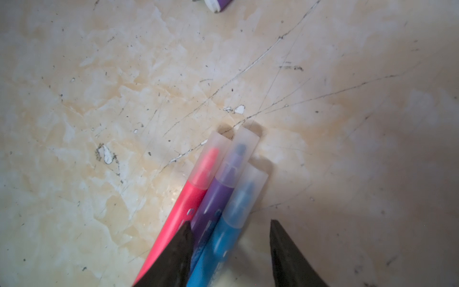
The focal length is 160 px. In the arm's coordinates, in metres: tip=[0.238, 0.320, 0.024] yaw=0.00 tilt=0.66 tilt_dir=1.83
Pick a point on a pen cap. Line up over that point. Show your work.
Pen cap: pixel (252, 180)
Where the gripper would land: (233, 230)
Offset right in the image: about 0.012 m
Offset up in the image: about 0.028 m
Image right, in the arm's axes = (cos(yaw), sin(yaw)) = (cos(0.00), sin(0.00)) = (1.000, 0.000)
Image up, in the arm's axes = (-sin(yaw), cos(yaw)) = (0.000, 1.000)
Move = offset right * image right + offset up * image up = 0.012 * (1.000, 0.000) + 0.028 * (0.000, 1.000) = (0.012, 0.028) m
Target = tip + move = (0.238, 0.320) + (0.012, 0.028) = (0.250, 0.348) m
Length of the move = sqrt(0.012^2 + 0.028^2) = 0.030 m
Lined up before moving (within 0.02 m)? 0.030 >= 0.02, so no
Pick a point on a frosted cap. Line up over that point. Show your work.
Frosted cap: pixel (217, 145)
Where the gripper would land: (233, 230)
Offset right in the image: about -0.011 m
Offset up in the image: about 0.050 m
Image right, in the arm's axes = (cos(yaw), sin(yaw)) = (cos(0.00), sin(0.00)) = (1.000, 0.000)
Image up, in the arm's axes = (-sin(yaw), cos(yaw)) = (0.000, 1.000)
Move = offset right * image right + offset up * image up = -0.011 * (1.000, 0.000) + 0.050 * (0.000, 1.000) = (-0.011, 0.050) m
Target = tip + move = (0.238, 0.320) + (-0.011, 0.050) = (0.227, 0.370) m
Length of the move = sqrt((-0.011)^2 + 0.050^2) = 0.051 m
Lined up before moving (within 0.02 m)? 0.051 >= 0.02, so no
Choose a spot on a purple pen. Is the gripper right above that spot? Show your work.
Purple pen: pixel (246, 140)
Where the gripper would land: (233, 230)
Offset right in the image: about 0.008 m
Offset up in the image: about 0.053 m
Image right, in the arm's axes = (cos(yaw), sin(yaw)) = (cos(0.00), sin(0.00)) = (1.000, 0.000)
Image up, in the arm's axes = (-sin(yaw), cos(yaw)) = (0.000, 1.000)
Move = offset right * image right + offset up * image up = 0.008 * (1.000, 0.000) + 0.053 * (0.000, 1.000) = (0.008, 0.053) m
Target = tip + move = (0.238, 0.320) + (0.008, 0.053) = (0.246, 0.373) m
Length of the move = sqrt(0.008^2 + 0.053^2) = 0.054 m
Lined up (within 0.02 m)? 0.054 >= 0.02, so no
